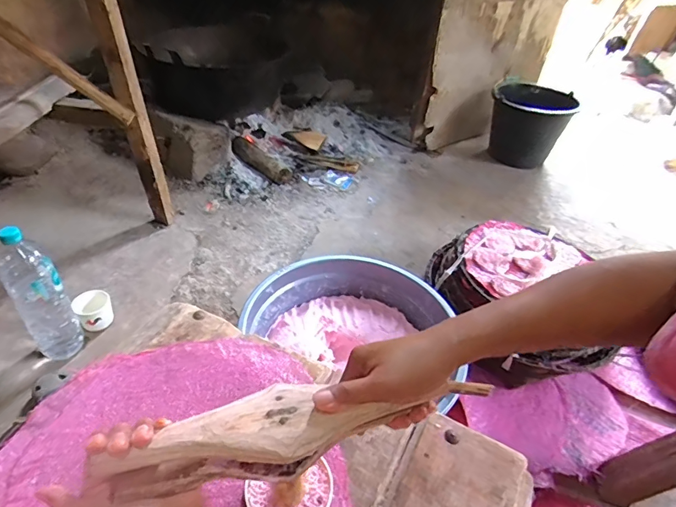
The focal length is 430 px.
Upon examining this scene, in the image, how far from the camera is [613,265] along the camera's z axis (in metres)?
0.395

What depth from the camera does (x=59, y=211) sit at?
1.285m

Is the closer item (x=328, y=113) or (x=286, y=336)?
(x=286, y=336)

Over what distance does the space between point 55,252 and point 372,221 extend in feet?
3.087

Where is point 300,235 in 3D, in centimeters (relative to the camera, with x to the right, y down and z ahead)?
(-11.8, -5.7, 133.3)

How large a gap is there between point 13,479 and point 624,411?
41.89 inches

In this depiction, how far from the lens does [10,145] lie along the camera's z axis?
1421 millimetres

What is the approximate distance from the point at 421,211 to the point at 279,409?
3.916 feet

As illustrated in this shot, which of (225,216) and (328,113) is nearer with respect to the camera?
(225,216)

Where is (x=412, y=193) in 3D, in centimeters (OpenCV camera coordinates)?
(26.7, -21.6, 158.6)

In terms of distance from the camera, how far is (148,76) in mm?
1574

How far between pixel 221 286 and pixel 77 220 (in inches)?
20.76

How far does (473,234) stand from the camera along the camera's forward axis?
1096mm

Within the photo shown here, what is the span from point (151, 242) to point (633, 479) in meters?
1.202

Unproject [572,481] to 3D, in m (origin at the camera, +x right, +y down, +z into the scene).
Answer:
(0.415, 0.406, 0.799)

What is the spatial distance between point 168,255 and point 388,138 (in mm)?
1072

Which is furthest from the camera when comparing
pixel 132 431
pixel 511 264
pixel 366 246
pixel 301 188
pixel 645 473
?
pixel 301 188

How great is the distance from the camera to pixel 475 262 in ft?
3.354

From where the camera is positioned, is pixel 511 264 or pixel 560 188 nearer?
pixel 511 264

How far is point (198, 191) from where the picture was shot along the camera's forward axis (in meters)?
1.460

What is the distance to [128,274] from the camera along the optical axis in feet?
3.714

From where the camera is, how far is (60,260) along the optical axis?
1.149 meters

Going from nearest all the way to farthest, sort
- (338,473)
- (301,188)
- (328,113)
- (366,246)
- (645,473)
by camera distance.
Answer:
(338,473), (645,473), (366,246), (301,188), (328,113)
